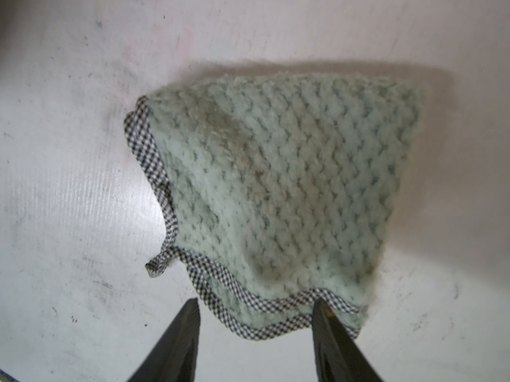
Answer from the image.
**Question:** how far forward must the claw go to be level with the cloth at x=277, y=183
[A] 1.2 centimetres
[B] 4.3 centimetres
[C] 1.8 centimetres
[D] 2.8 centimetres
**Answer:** D

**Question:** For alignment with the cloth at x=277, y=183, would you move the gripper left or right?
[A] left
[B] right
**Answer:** B

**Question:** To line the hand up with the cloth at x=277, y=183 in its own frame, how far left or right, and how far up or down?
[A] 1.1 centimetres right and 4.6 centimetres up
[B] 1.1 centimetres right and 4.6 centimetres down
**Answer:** A

